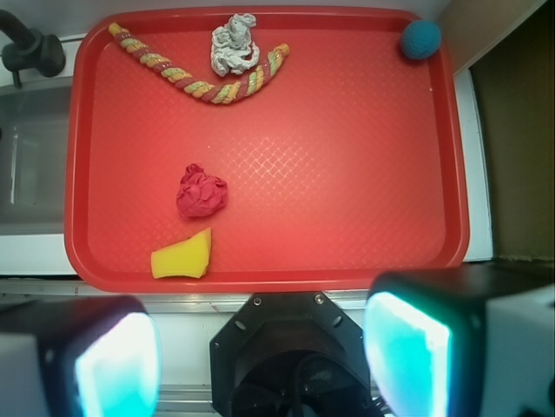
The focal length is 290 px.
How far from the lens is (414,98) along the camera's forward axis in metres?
0.308

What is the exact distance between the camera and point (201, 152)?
0.298m

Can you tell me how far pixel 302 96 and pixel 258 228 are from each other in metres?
0.149

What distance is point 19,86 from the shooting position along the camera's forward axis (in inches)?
11.88

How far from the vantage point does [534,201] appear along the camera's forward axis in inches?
9.89

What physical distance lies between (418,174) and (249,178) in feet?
0.589

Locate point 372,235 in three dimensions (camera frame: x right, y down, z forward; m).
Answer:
(0.112, 0.024, 0.295)

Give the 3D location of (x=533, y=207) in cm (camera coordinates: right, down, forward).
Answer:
(26.1, -0.5, 25.3)

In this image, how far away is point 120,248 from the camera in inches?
11.39

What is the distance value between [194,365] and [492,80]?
1.420ft

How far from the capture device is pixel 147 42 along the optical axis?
1.005 feet

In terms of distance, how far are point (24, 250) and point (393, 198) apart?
1.305ft

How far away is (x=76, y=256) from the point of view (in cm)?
27.3

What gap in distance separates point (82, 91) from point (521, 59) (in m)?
0.444

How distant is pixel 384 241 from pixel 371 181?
6.4cm

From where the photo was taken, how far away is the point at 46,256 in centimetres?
28.9

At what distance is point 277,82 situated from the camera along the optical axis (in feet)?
1.004

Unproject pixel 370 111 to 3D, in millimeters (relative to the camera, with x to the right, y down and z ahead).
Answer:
(115, -109, 305)
